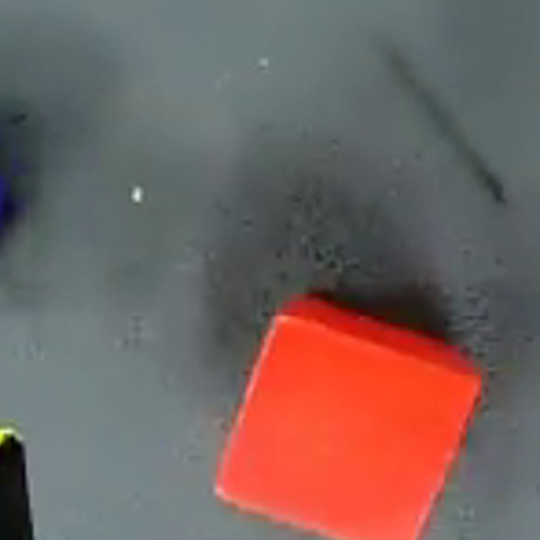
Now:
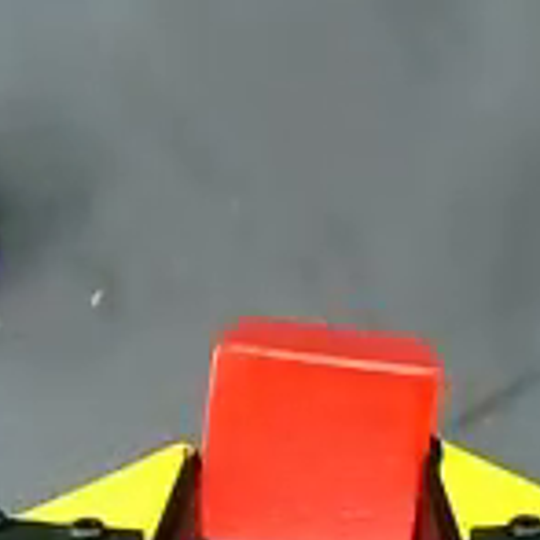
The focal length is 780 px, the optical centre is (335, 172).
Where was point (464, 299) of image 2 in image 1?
out of view
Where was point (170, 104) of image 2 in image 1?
out of view
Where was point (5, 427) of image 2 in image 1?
[63, 385]
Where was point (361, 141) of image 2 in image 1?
out of view
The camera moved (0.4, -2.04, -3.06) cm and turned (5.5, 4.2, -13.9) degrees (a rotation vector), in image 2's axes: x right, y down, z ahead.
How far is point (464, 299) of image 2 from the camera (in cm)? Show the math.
Match in image 1: out of view, so can't triangulate
Depth by eye ≈ 17.4 cm
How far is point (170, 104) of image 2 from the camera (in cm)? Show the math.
Match in image 1: out of view, so can't triangulate
Depth by eye ≈ 17.7 cm
